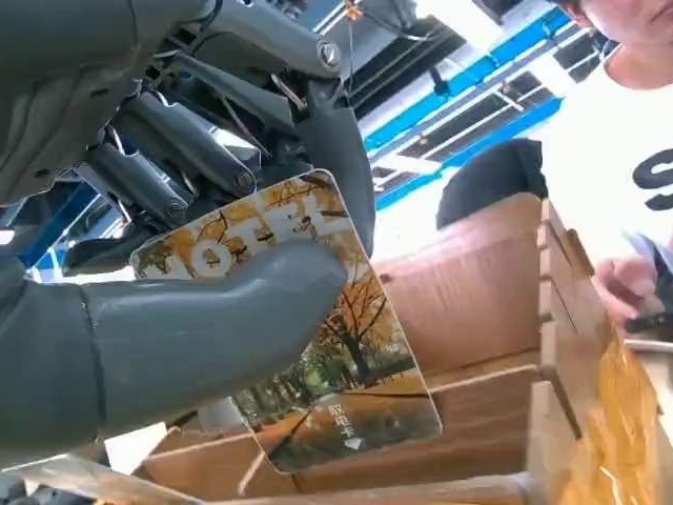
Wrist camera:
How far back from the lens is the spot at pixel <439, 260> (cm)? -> 23.8 cm.
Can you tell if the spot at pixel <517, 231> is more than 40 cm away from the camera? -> No.
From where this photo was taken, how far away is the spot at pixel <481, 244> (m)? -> 0.228 m.
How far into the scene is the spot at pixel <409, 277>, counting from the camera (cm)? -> 24.6 cm.
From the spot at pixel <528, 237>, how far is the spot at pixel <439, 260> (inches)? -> 1.7 in.
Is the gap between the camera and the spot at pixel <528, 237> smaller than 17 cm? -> No.
